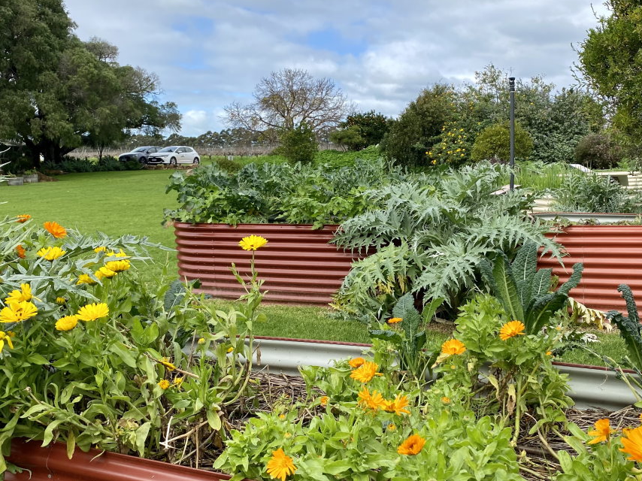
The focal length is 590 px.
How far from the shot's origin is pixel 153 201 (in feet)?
51.8

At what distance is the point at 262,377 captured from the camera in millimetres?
2141

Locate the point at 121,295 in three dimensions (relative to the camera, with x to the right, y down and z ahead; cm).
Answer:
(-63, 17, 192)

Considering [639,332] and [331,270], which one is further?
[331,270]

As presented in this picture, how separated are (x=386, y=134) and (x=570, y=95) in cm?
766

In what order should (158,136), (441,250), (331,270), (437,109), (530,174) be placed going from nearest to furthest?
(441,250) < (331,270) < (530,174) < (437,109) < (158,136)

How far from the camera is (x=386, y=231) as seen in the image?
4487 millimetres

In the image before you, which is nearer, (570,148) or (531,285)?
(531,285)

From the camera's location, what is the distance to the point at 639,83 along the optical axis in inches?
208

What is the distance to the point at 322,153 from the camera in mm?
26277

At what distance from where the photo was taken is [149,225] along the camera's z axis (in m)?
11.0

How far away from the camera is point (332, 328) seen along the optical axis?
14.6 feet

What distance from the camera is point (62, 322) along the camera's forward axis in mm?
1569

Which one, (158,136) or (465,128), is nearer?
(465,128)

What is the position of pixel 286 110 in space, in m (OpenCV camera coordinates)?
(-1.93, -7.26, 33.02)

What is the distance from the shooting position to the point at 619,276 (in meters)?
4.34

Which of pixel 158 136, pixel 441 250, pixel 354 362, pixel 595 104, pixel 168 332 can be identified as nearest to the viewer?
pixel 354 362

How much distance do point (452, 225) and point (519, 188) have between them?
81 centimetres

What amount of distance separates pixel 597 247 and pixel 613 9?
2.78 meters

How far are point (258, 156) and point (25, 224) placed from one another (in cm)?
2902

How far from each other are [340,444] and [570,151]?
76.9 ft

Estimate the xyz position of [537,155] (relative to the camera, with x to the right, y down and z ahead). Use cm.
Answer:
(845, -330, 2262)

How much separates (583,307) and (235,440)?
3042 mm
